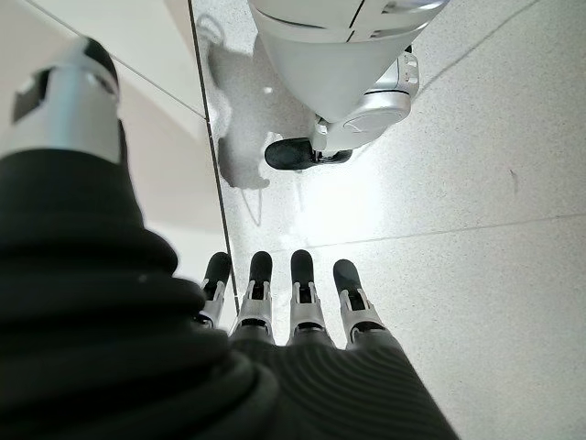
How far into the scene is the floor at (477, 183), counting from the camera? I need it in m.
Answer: 0.619
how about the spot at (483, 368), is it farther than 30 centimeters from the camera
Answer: Yes.
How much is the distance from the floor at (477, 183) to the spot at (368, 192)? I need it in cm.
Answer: 22.3
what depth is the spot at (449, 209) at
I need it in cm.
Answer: 62.1
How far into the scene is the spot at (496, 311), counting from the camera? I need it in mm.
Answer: 629
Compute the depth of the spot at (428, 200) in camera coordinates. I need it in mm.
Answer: 621
